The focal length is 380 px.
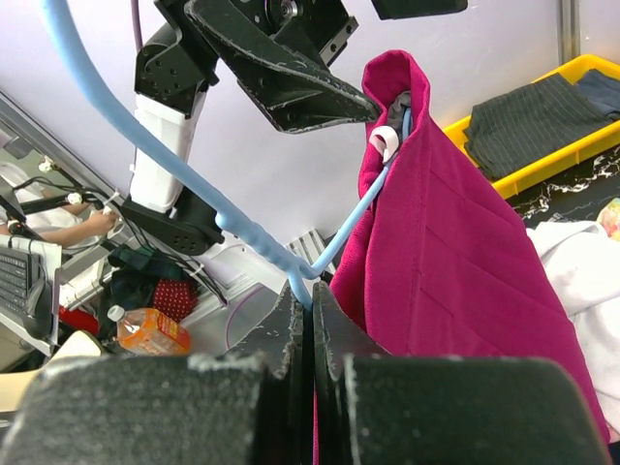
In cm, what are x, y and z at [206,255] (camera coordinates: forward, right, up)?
(56.7, -16.0, -2.8)

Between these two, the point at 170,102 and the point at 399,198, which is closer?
the point at 399,198

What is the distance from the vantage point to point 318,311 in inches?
4.19

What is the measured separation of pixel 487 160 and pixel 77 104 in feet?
2.636

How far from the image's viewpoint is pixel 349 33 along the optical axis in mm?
291

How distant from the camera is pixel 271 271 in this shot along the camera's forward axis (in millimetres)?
602

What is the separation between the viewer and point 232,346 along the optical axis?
876 mm

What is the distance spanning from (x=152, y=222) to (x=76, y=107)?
351mm

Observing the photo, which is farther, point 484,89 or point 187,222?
point 484,89

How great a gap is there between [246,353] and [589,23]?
1.052 m

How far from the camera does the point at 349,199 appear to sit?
0.951 meters

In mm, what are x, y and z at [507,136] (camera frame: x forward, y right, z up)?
(825, 424, 220)

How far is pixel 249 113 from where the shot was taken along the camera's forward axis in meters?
0.761

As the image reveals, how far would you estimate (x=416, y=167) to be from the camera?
202 millimetres

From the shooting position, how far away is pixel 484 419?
1.18 inches

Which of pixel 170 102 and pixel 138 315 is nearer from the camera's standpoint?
pixel 170 102

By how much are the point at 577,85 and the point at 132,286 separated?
116.8 cm

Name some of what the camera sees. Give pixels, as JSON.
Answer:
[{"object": "hanger", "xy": [195, 185]}, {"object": "skirt", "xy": [446, 243]}]
